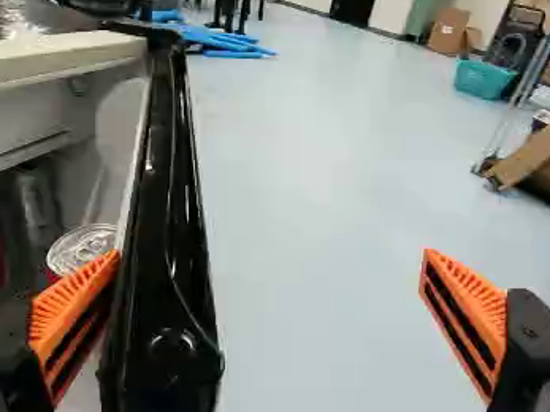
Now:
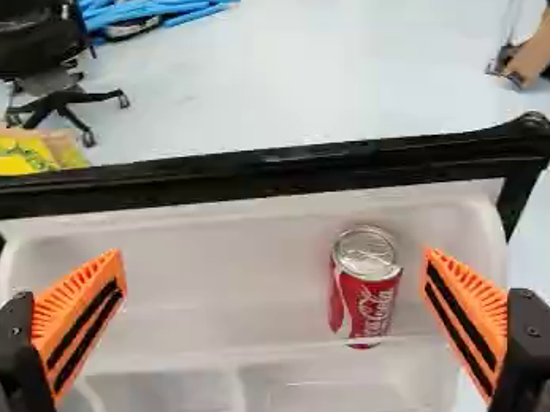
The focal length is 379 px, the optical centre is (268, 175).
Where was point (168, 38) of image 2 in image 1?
[206, 65]
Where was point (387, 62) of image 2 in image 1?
[390, 140]
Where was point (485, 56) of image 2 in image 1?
[472, 158]
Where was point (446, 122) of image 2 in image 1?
[429, 198]
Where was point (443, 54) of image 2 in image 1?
[438, 148]
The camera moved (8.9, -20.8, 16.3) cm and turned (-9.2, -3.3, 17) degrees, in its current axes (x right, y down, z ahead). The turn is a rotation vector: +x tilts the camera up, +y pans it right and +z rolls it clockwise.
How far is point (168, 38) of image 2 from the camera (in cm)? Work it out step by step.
In image 1: (206, 65)
Lens distortion: small
Corrected for the turn = (206, 65) rotated by (9.2, 3.3, -17) degrees = (185, 19)
Parallax in y = 19 - 38 = -19 px
Pixels from centre = 19 - 175 = -156 px
Depth = (focal length · move down - pixels from centre · move ahead) / parallax = (379 · (-20.8) - (-156) · 16.3) / (-19) = (-7883.2 - (-2542.8)) / (-19) = -5340.4 / (-19) = 281.1 cm
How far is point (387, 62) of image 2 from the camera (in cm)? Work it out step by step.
In image 1: (390, 140)
Lens distortion: small
Corrected for the turn = (390, 140) rotated by (9.2, 3.3, -17) degrees = (393, 37)
Parallax in y = 37 - 62 = -25 px
Pixels from centre = 37 - 175 = -138 px
Depth = (focal length · move down - pixels from centre · move ahead) / parallax = (379 · (-20.8) - (-138) · 16.3) / (-25) = (-7883.2 - (-2249.4)) / (-25) = -5633.8 / (-25) = 225.4 cm
